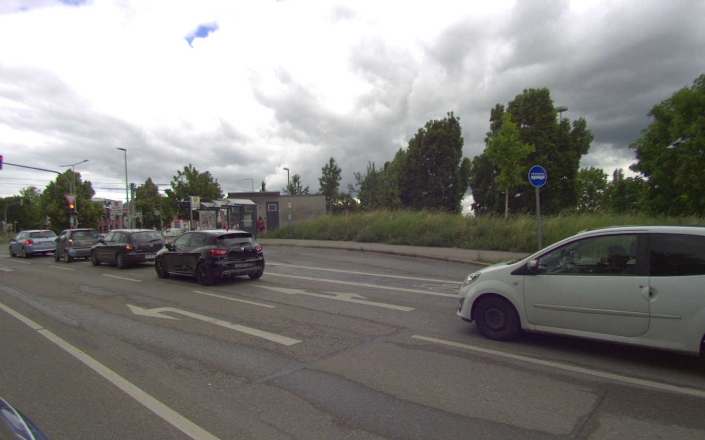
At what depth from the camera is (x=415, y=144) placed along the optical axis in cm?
3392

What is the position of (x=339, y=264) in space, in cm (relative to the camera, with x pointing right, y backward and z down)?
(-46, -1446, 154)

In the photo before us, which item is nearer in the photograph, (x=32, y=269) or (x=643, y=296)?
(x=643, y=296)

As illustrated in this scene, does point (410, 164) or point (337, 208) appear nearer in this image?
point (410, 164)

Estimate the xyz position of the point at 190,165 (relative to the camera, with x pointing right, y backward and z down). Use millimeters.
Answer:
(-16695, -41798, -5432)

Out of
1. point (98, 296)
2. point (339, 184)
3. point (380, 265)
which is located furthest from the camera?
point (339, 184)

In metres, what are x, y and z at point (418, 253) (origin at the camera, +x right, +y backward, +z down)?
(2.63, -16.36, 1.31)

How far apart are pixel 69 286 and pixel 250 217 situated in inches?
697

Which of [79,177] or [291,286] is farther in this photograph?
[79,177]

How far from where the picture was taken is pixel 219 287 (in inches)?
397

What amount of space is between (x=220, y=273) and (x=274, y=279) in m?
1.61

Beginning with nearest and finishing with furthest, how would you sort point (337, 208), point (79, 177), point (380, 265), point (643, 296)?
point (643, 296) < point (380, 265) < point (337, 208) < point (79, 177)

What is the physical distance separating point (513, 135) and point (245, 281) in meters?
14.2

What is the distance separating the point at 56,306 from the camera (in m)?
8.27

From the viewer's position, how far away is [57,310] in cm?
782

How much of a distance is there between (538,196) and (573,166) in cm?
268

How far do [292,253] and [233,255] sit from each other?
9.01 meters

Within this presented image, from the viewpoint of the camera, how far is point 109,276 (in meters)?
13.3

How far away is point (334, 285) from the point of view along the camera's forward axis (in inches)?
394

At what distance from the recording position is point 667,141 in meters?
19.3

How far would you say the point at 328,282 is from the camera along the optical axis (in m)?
10.5

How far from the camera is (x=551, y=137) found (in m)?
24.7

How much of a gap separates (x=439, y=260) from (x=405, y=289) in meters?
6.05
